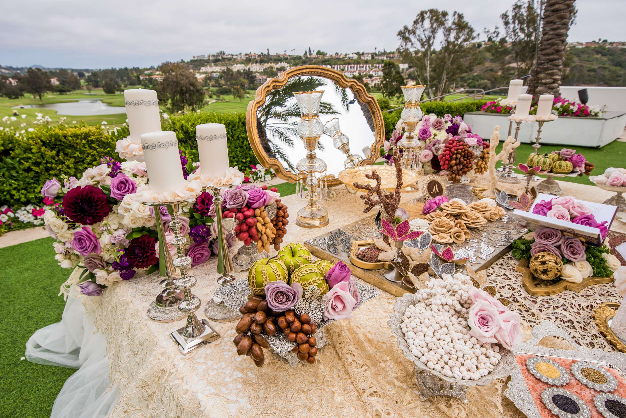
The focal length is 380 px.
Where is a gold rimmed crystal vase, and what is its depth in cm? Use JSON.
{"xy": [311, 159], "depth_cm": 134.2}
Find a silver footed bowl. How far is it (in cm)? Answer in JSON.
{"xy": [420, 365], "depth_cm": 62.2}
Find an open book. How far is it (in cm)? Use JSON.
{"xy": [569, 226], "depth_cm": 91.5}
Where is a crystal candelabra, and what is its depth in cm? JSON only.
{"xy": [190, 299], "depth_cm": 79.8}
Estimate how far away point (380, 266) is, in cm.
100.9
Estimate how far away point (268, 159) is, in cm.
147.9
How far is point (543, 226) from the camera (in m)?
0.983
